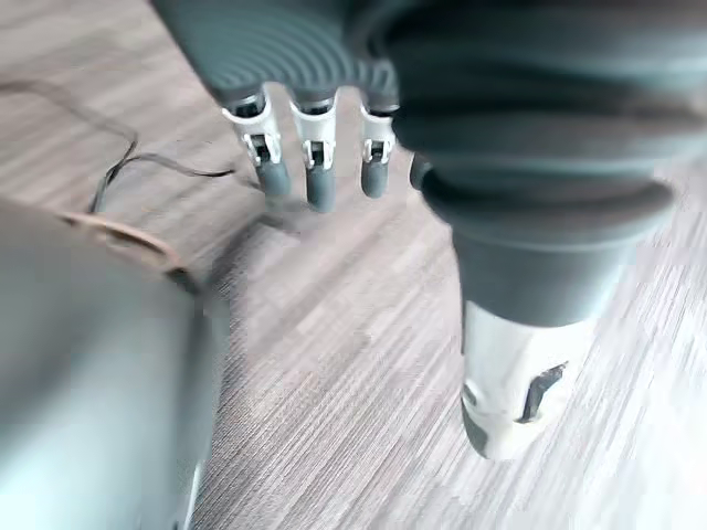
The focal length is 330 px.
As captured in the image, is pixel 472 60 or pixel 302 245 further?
pixel 302 245

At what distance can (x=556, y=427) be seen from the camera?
36.47 inches

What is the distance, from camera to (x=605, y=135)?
7.9cm

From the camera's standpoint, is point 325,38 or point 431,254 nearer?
point 325,38

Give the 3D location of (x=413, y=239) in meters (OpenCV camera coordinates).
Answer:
(0.114, -0.077, 0.731)

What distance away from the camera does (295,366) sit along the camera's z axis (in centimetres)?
57.1

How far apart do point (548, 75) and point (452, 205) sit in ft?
0.125

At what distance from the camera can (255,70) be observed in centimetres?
11.9

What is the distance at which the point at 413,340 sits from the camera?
27.64 inches

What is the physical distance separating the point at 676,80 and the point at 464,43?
0.052m

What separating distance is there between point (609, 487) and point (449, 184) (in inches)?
56.74

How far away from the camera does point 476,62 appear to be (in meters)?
0.082

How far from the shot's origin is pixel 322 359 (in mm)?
597

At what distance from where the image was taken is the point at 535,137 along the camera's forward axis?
8.1 cm

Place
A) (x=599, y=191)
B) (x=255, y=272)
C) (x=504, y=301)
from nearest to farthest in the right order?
(x=599, y=191), (x=504, y=301), (x=255, y=272)

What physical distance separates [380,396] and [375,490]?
0.170 meters

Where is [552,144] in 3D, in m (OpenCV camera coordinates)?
(0.046, -0.032, 0.081)

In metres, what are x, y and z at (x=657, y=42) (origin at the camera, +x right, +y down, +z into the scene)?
(0.064, -0.050, 0.071)

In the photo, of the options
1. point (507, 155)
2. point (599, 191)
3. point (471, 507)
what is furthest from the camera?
point (471, 507)

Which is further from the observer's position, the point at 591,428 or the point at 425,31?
the point at 591,428

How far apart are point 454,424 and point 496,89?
2.546 ft

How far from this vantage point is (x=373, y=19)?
87 mm

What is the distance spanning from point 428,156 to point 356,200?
1.915ft
